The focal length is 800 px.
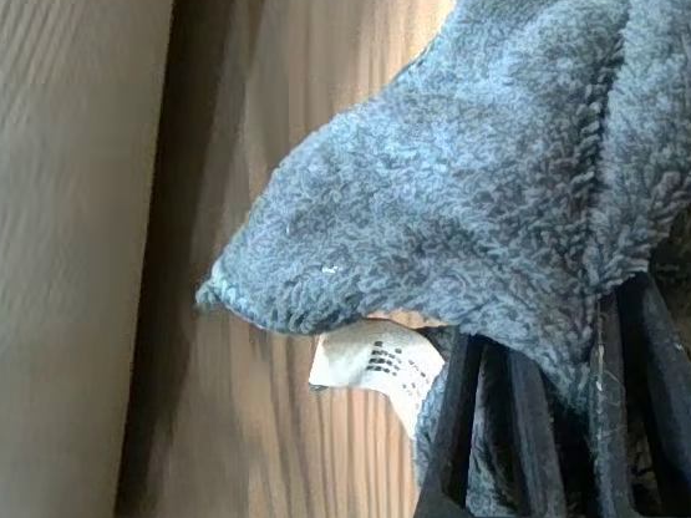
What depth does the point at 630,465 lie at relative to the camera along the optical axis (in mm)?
92

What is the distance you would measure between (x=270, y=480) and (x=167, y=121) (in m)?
0.151

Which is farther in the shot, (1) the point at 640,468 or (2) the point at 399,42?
(2) the point at 399,42

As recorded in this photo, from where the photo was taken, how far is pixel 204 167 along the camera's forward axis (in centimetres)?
32.6

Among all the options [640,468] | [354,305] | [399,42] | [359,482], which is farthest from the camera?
[359,482]

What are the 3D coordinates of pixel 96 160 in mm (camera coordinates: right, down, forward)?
(-78, -32, 278)

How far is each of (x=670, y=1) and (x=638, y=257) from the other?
0.118 ft

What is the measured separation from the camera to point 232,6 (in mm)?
295

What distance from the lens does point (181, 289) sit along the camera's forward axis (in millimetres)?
360

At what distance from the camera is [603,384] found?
93mm

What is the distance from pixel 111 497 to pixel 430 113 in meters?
0.317

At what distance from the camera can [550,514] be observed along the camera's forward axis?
0.267ft

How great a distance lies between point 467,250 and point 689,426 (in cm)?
3.8

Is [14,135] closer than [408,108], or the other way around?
[408,108]

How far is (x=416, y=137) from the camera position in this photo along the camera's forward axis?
0.118 m

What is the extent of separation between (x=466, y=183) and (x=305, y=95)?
0.174 m

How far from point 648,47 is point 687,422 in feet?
0.175

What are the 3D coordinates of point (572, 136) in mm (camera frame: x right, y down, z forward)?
(32, -17, 109)

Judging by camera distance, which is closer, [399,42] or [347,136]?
[347,136]

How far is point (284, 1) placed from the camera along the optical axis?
276 mm

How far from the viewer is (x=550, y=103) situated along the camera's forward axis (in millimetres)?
111

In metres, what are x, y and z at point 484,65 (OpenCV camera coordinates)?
(0.022, -0.030, 0.125)

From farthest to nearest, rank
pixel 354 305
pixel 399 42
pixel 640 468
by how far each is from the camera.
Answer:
pixel 399 42 > pixel 354 305 > pixel 640 468
